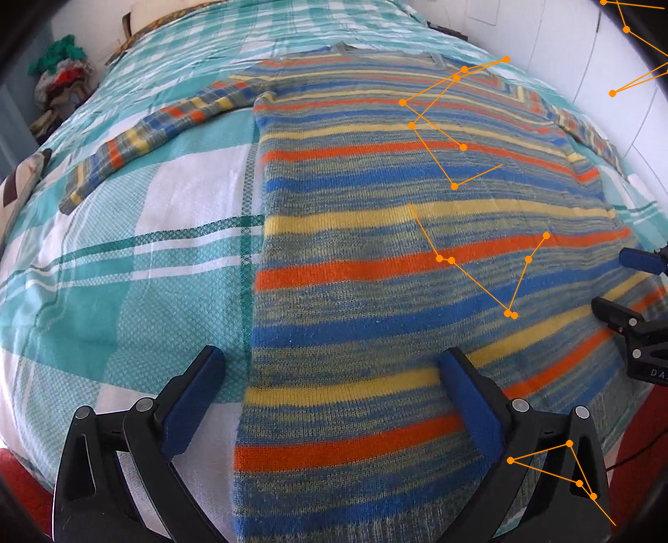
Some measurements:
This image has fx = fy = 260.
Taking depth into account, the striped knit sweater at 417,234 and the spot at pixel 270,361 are 86 mm apart.
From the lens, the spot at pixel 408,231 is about 117 mm away.
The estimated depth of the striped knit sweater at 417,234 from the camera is 117 mm.
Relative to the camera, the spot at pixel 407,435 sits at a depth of 77 mm.
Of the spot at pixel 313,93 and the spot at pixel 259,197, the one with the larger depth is the spot at pixel 313,93.
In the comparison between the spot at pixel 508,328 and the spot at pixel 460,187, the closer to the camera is the spot at pixel 508,328.
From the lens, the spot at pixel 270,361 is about 90 mm away.
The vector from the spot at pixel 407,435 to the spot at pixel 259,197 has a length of 133 mm.
